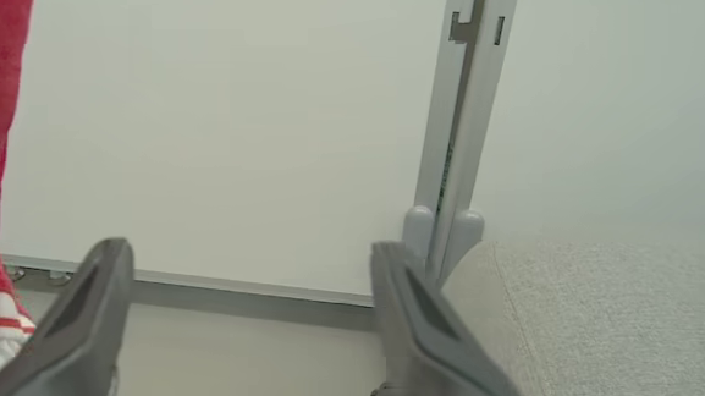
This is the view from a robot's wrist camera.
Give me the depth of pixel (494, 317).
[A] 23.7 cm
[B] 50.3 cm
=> B
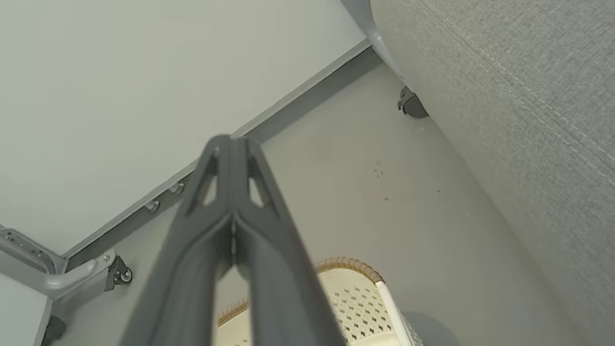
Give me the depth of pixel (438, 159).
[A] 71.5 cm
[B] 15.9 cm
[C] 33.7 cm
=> A
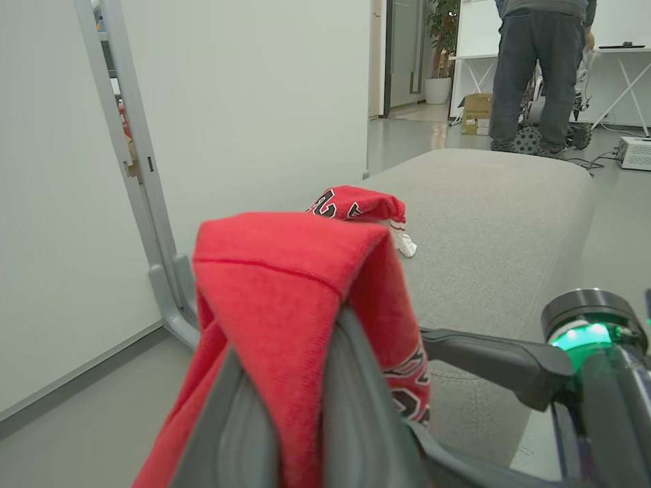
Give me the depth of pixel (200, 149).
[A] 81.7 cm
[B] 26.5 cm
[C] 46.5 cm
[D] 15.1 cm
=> A
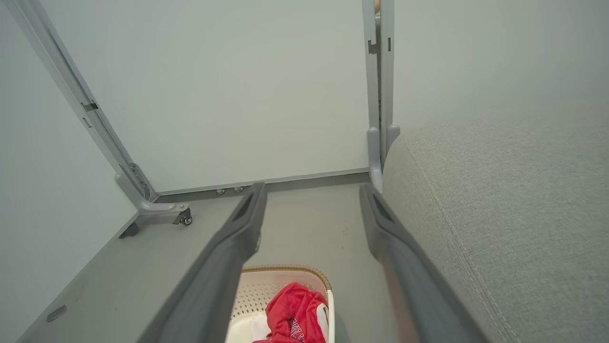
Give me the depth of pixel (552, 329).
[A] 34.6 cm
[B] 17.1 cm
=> B
